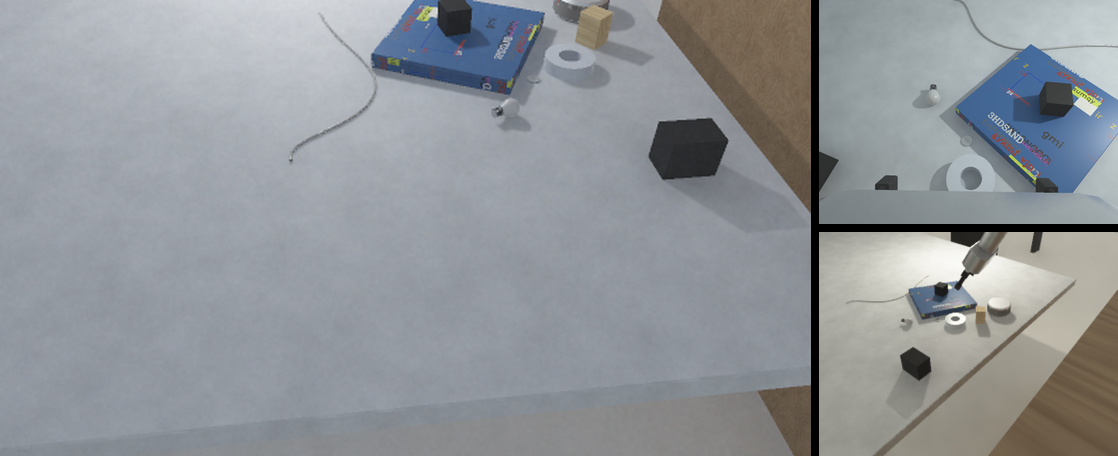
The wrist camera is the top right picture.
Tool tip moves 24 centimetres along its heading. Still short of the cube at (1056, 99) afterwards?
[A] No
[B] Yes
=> [A]
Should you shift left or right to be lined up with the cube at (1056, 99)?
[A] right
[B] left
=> [A]
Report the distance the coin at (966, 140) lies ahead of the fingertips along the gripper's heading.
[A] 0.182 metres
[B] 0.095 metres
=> [A]
